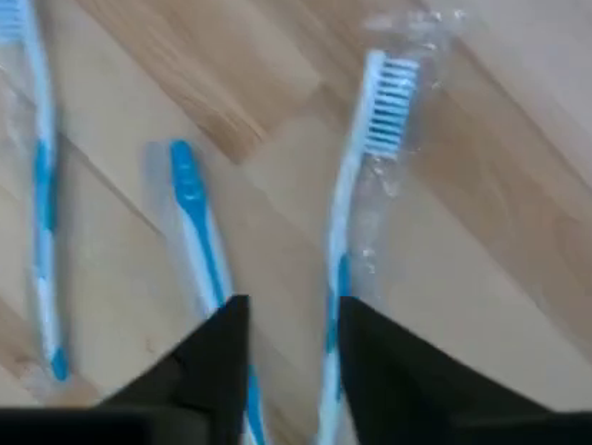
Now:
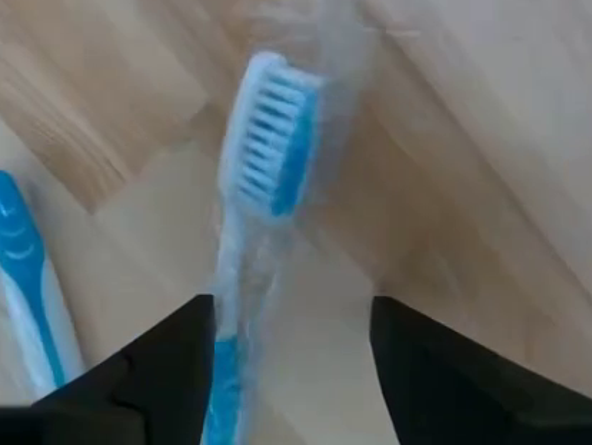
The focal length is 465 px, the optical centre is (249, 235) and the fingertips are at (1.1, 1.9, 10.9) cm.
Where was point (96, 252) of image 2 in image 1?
[241, 194]
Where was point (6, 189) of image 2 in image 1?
[184, 152]
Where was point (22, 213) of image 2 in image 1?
[193, 168]
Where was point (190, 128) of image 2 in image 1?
[310, 102]
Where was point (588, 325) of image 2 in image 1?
out of view
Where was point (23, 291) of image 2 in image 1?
[193, 221]
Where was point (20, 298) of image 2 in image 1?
[191, 227]
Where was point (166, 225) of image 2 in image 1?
[292, 171]
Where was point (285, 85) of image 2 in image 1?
[399, 67]
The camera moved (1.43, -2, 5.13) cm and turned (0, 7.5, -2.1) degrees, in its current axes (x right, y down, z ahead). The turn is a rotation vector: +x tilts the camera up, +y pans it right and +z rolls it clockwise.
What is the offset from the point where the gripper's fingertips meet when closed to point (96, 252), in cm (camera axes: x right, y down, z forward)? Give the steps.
In image 1: (241, 194)
Lens distortion: small
Without the rotation = (241, 194) rotated by (0, -7.5, 2.1) degrees = (181, 192)
Shift in x = 181 - 96 = 85 px
Pixels from centre = 181 - 249 = -68 px
Depth = (focal length * move right - pixels from centre * move ahead) / shift = (465 * 1.43 - (-68) * 5.13) / 85 = (664.95 - (-348.84)) / 85 = 1013.79 / 85 = 11.9 cm
Right of the camera = (x - centre x) * depth / focal length = (96 - 249) * 11.9 / 465 = -3.9 cm
Down from the camera = (y - centre y) * depth / focal length = (252 - 235) * 11.9 / 465 = 0.4 cm
Offset = (right, down, depth) - fingertips = (-3.9, 0.4, 11.9) - (1.1, 1.9, 10.9) = (-5.0, -1.5, 1.0) cm
Would closing now pinch that exact spot? maybe
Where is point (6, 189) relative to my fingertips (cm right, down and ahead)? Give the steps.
In image 1: (184, 152)
Lens distortion: small
Without the rotation = (184, 152) rotated by (0, -7.5, 2.1) degrees = (124, 146)
Shift in x = 124 - 6 = 118 px
Pixels from centre = 124 - 249 = -125 px
Depth = (focal length * move right - pixels from centre * move ahead) / shift = (465 * 1.43 - (-125) * 5.13) / 118 = (664.95 - (-641.25)) / 118 = 1306.2 / 118 = 11.1 cm
Right of the camera = (x - centre x) * depth / focal length = (6 - 249) * 11.1 / 465 = -5.8 cm
Down from the camera = (y - centre y) * depth / focal length = (189 - 235) * 11.1 / 465 = -1.1 cm
Offset = (right, down, depth) - fingertips = (-5.8, -1.1, 11.1) - (1.1, 1.9, 10.9) = (-6.9, -3.0, 0.2) cm
Would closing now pinch that exact spot? no
